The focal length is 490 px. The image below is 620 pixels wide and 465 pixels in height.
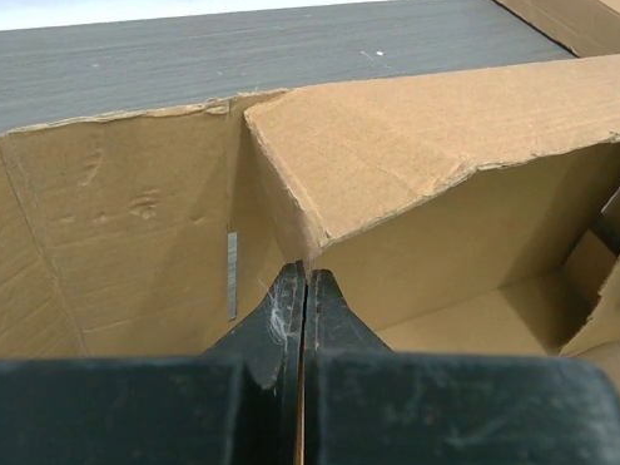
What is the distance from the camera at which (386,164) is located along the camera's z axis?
0.448ft

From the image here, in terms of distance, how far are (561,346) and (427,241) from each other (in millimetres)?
131

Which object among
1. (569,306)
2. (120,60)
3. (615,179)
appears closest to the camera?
(615,179)

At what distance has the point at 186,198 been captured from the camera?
0.555ft

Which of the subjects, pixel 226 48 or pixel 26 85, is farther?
pixel 226 48

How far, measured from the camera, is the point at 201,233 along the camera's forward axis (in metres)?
0.18

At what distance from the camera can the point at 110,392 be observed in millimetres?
33

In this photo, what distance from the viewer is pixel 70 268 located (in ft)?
0.56

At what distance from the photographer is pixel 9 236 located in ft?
0.49

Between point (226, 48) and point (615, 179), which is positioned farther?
point (226, 48)

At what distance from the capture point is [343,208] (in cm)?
12.5

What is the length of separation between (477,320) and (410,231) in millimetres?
106

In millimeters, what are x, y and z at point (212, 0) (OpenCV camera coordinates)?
(-107, -254, 526)

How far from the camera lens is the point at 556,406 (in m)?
0.03

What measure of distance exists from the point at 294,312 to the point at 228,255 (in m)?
0.09

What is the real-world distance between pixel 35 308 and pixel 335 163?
117 millimetres

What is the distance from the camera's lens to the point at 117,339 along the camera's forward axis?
0.20 meters

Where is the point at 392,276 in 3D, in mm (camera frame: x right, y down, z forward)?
(43, 23, 257)

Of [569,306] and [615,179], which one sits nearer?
[615,179]

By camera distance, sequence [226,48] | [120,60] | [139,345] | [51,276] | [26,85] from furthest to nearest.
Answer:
[226,48], [120,60], [26,85], [139,345], [51,276]

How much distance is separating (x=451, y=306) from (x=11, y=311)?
0.785ft

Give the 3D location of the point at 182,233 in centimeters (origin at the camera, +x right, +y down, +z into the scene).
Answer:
(-4.7, 0.0, 17.9)

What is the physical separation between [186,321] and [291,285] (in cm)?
10.0
